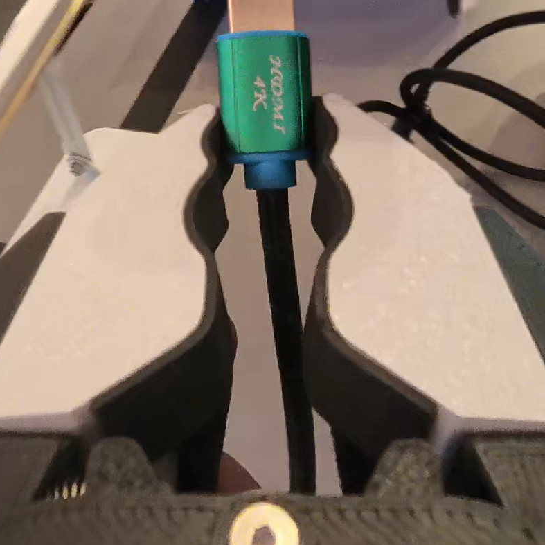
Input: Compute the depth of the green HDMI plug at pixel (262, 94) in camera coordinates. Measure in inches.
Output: 4.3
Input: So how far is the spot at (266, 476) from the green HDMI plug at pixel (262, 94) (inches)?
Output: 10.5
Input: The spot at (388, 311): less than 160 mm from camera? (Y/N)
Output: Y
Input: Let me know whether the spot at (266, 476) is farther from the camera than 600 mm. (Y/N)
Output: N
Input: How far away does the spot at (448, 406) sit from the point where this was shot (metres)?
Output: 0.068
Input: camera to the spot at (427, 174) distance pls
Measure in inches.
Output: 3.9
